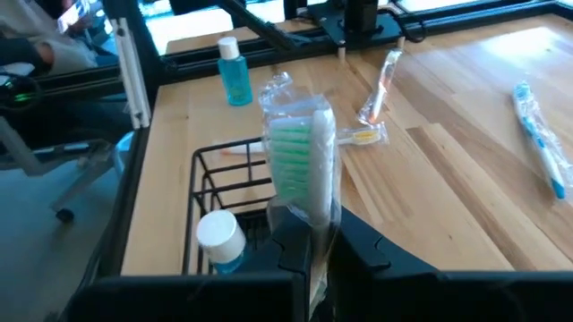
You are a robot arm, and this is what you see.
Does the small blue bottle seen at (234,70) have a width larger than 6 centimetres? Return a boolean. false
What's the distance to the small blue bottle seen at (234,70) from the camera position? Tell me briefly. About 37.7 centimetres from the camera.
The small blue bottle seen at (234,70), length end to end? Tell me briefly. Best guess, 9.1 centimetres.
